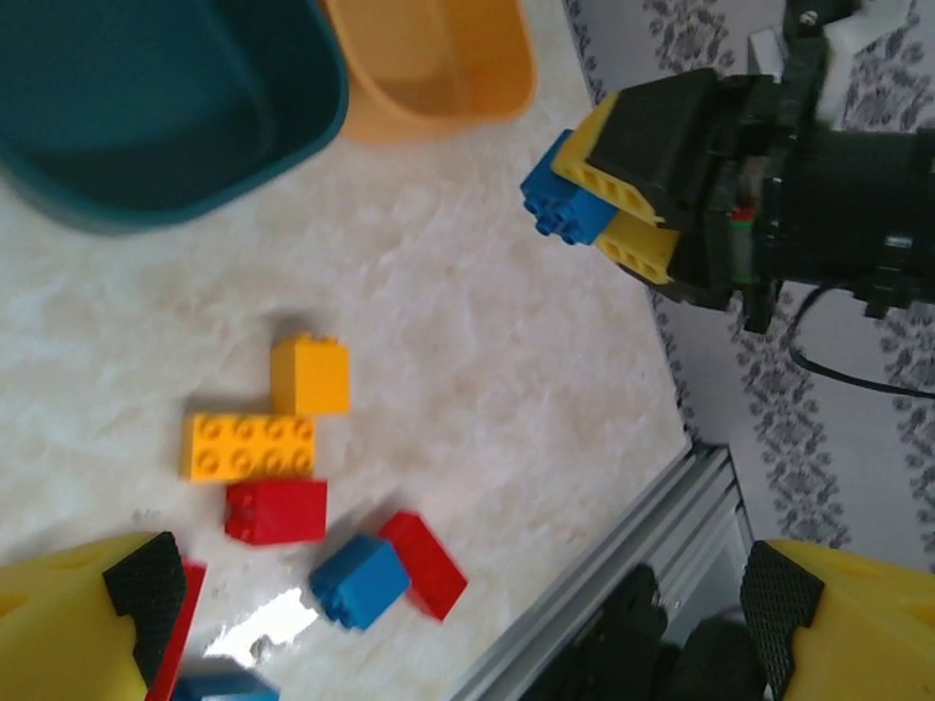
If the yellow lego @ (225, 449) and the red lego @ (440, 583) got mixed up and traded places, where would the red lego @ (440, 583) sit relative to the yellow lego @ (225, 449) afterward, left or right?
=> Left
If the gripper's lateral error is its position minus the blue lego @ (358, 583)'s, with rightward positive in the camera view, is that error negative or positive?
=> Positive
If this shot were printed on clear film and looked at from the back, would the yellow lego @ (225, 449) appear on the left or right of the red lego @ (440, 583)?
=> Right
